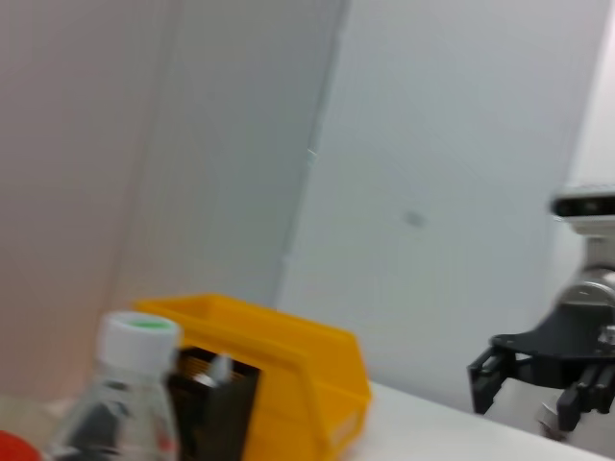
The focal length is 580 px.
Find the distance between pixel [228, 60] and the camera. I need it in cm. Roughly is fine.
66 centimetres
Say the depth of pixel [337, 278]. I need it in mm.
989 millimetres
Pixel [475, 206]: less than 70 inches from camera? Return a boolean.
true
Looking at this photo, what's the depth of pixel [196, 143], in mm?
641 millimetres
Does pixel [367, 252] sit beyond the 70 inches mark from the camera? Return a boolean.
false
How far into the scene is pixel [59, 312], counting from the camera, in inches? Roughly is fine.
21 inches
